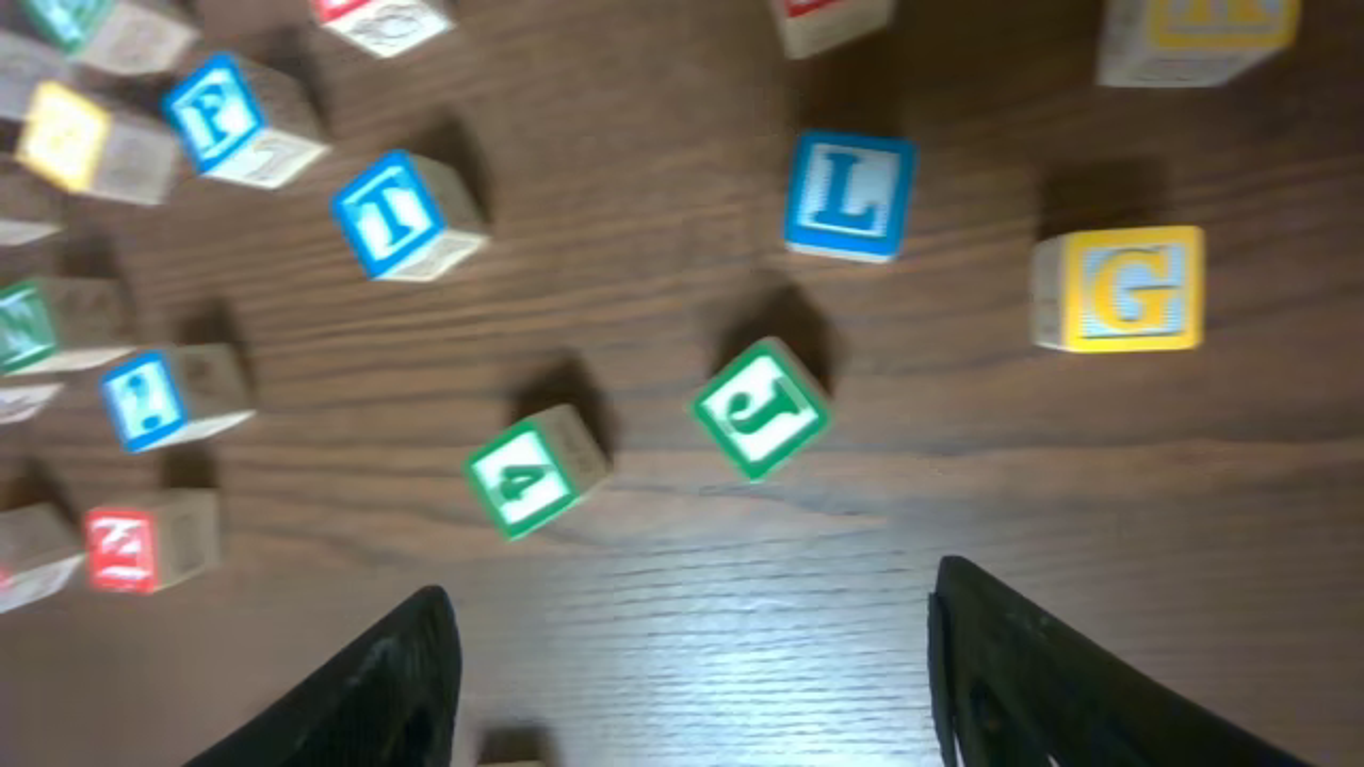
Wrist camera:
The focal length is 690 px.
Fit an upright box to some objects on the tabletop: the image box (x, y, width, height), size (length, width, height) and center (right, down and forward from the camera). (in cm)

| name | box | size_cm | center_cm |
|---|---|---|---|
| yellow letter block | [1032, 226, 172, 126] | [3.3, 2.9, 3.2] | [11.3, -2.5, 18.5] |
| green letter block | [465, 405, 145, 134] | [3.5, 3.0, 3.0] | [-4.4, 2.7, 22.7] |
| blue letter block | [332, 151, 156, 130] | [3.5, 3.5, 3.0] | [-8.5, -5.3, 22.7] |
| blue letter block | [164, 53, 164, 137] | [3.5, 3.5, 3.1] | [-14.7, -8.9, 23.7] |

